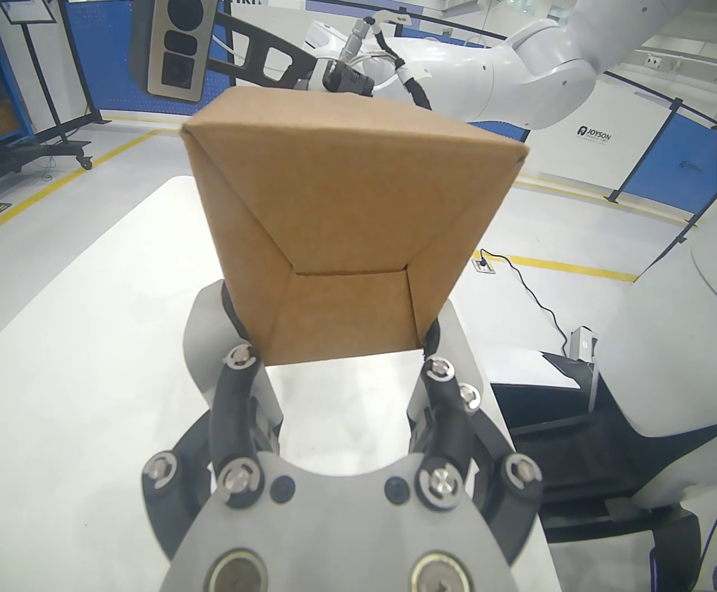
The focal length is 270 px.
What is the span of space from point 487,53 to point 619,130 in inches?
150.85

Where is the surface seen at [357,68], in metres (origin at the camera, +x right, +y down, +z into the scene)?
(0.011, -0.183, 0.204)

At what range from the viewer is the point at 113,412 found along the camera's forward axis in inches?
9.56

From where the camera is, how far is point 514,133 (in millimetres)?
2657

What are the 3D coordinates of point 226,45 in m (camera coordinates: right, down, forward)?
(-1.022, -2.252, 2.205)

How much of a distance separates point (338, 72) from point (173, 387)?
12.35 inches

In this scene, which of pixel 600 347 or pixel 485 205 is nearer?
pixel 485 205

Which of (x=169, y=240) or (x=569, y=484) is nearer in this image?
(x=169, y=240)

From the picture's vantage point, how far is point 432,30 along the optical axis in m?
2.182

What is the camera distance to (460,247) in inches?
3.25

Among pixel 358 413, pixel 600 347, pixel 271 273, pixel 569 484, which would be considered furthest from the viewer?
pixel 569 484

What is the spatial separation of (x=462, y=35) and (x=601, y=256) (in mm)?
2223

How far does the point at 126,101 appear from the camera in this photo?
2542 mm

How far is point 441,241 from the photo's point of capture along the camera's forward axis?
0.080m

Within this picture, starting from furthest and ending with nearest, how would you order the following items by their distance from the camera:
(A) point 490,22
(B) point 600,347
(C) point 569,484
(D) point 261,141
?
(A) point 490,22 > (C) point 569,484 > (B) point 600,347 > (D) point 261,141

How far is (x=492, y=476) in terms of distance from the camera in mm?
74

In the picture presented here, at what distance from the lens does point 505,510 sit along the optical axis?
63mm

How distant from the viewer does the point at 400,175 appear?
63 mm

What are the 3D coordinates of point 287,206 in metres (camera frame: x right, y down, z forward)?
(-0.014, -0.023, 0.066)

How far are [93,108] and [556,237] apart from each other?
4.610 metres

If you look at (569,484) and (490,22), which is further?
(490,22)

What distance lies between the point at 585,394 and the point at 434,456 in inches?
31.40

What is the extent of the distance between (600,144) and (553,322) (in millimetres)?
2720
